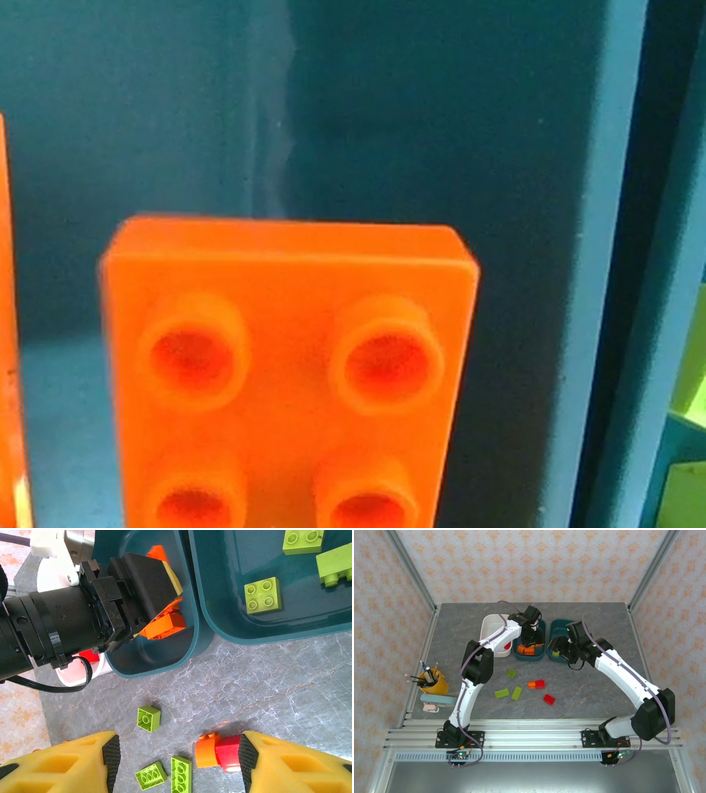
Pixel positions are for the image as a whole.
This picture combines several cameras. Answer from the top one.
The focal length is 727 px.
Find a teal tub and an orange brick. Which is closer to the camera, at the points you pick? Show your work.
Teal tub: pixel (456, 85), depth ≈ 9.8 cm
Orange brick: pixel (290, 471), depth ≈ 7.3 cm
Depths: 7.3 < 9.8
Closer: orange brick
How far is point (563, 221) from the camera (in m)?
0.084
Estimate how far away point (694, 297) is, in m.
0.090
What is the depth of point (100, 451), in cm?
13.2
